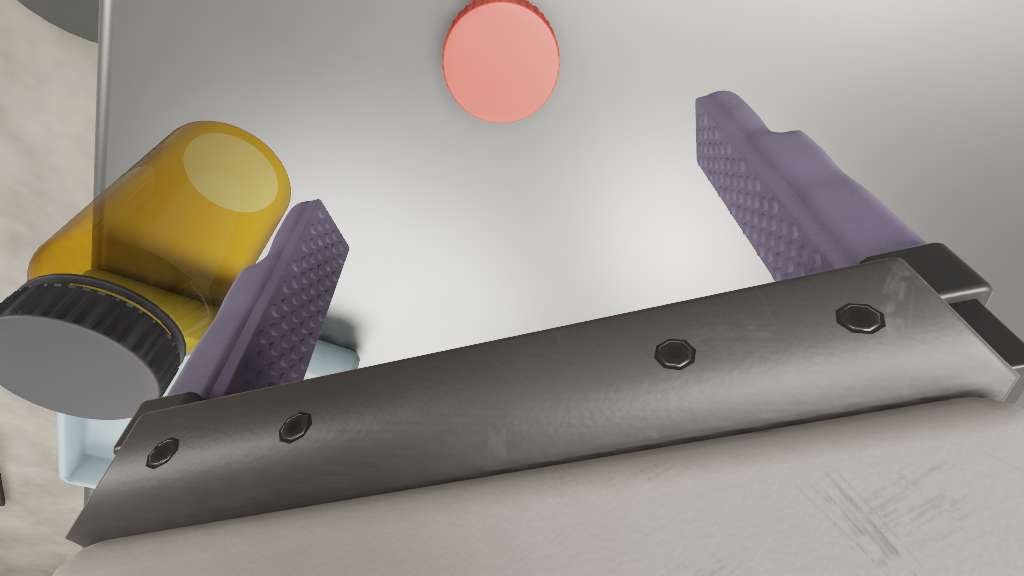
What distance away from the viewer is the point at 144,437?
0.241 feet

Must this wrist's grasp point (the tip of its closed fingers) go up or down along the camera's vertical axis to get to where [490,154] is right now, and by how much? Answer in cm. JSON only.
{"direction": "up", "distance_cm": 4.1}

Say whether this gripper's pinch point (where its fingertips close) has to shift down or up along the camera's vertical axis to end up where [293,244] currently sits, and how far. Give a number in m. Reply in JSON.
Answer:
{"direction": "down", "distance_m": 0.021}

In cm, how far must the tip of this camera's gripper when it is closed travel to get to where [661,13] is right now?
14.4

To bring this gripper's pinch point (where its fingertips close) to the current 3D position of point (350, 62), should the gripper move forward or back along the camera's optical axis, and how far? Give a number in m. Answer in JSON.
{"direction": "forward", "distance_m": 0.092}

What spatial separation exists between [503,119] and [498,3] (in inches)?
1.99

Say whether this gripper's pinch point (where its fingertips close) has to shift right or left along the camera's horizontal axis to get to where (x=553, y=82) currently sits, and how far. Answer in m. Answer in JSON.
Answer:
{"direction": "right", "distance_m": 0.021}

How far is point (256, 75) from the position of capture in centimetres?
24.4

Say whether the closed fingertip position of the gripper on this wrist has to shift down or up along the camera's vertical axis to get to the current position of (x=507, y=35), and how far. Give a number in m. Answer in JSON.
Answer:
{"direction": "up", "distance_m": 0.079}

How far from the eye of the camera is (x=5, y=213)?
49.91 inches

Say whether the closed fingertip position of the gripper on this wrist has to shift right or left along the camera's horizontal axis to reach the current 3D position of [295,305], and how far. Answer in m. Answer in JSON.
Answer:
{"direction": "left", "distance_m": 0.053}

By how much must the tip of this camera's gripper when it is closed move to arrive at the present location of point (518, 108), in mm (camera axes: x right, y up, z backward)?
(5, 55, -93)

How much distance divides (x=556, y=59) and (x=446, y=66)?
0.050 metres

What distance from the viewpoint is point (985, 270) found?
1.118ft

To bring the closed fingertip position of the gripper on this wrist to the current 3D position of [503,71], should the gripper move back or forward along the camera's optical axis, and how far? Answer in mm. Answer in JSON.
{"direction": "forward", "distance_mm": 81}

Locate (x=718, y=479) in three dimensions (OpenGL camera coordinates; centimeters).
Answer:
(2.0, -1.8, -4.7)

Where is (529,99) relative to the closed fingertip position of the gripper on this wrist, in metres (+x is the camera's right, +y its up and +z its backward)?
(0.010, 0.058, -0.090)

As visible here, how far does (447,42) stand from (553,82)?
0.051 m

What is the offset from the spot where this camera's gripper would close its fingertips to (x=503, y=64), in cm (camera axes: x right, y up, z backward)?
(-0.2, 7.0, -7.9)

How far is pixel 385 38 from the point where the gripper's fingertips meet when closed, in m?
0.134
